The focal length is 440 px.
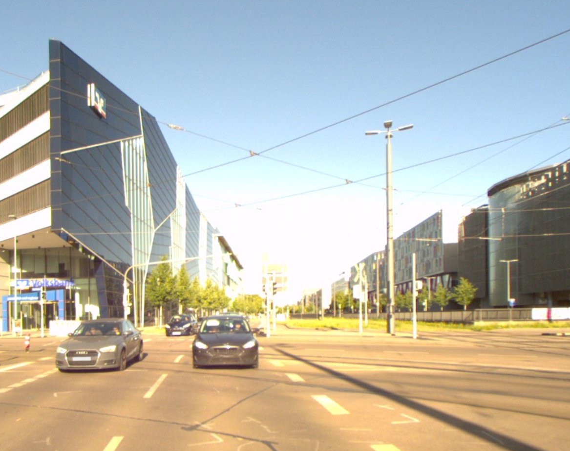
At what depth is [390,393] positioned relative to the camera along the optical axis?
8.96m

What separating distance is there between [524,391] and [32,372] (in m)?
11.9

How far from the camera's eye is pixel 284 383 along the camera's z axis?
32.4 feet

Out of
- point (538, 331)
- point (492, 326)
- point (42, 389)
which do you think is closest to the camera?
point (42, 389)

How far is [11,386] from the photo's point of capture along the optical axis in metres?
8.88

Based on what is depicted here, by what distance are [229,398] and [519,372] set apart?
7.95 metres

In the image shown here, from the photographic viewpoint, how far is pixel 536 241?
286 feet

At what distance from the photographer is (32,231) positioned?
33.0 metres

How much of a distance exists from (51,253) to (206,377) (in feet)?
123

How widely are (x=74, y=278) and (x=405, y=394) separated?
39.2 m

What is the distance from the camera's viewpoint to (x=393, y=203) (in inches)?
1154

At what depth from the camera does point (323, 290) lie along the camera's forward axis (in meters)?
71.7

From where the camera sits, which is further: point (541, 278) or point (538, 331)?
point (541, 278)

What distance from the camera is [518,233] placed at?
294 ft

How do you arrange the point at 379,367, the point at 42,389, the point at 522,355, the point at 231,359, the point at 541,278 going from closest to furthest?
the point at 42,389 < the point at 231,359 < the point at 379,367 < the point at 522,355 < the point at 541,278

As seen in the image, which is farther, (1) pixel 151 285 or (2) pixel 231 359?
(1) pixel 151 285

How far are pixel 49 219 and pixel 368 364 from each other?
90.9 feet

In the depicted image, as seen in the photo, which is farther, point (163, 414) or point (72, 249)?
point (72, 249)

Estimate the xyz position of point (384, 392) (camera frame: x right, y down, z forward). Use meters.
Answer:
(1.91, 3.32, 8.97)

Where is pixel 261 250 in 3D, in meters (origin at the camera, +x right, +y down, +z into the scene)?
(-2.04, 1.94, 34.10)

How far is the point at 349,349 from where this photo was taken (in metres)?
18.5

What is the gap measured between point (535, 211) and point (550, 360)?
80.0 meters

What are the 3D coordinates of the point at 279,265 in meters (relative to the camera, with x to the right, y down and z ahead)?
(-0.69, 3.03, 33.99)
